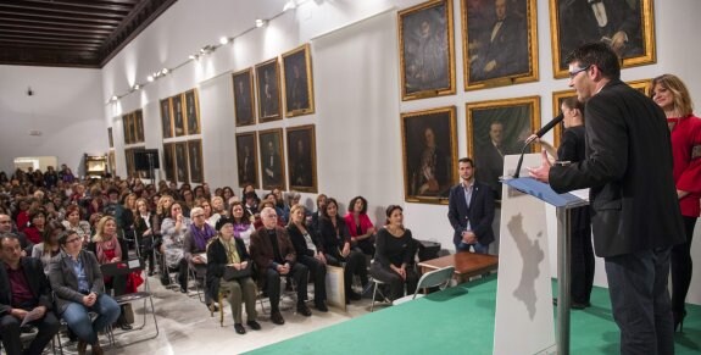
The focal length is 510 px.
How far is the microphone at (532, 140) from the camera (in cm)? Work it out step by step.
Edges: (562, 112), (512, 177)
Real size across the view ≈ 41.4 cm
Size in the image = √((562 - 512)² + (177 - 112)²) = 82 px
Distance = focal length × real size / size in the image = 510 × 41.4 / 82 = 257.5 cm
